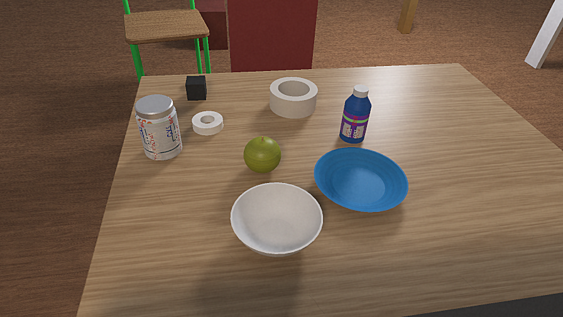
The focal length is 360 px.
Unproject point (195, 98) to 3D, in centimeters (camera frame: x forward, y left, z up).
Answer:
(88.3, 21.0, 14.7)

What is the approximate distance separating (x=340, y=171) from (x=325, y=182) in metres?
0.052

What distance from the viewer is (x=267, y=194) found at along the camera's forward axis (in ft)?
2.008

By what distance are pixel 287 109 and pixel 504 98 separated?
224.3cm

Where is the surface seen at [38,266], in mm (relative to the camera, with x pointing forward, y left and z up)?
(1360, 916, -407)

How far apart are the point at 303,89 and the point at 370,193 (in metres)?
0.344

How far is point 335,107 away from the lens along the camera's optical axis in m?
0.888

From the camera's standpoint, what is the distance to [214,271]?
0.531m

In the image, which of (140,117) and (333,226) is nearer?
(333,226)

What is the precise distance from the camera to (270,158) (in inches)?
25.84

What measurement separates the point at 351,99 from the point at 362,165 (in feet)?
0.445

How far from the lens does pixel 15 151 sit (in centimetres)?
185.2

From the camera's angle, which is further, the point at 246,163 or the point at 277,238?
the point at 246,163

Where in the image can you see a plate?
[360, 179]

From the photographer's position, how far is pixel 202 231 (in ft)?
1.919

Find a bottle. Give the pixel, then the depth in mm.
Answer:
(355, 116), 733 mm

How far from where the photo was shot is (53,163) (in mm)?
1794

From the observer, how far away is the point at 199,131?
777mm

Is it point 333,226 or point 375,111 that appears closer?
point 333,226

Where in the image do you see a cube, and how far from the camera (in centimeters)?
(196, 88), 86.6 centimeters
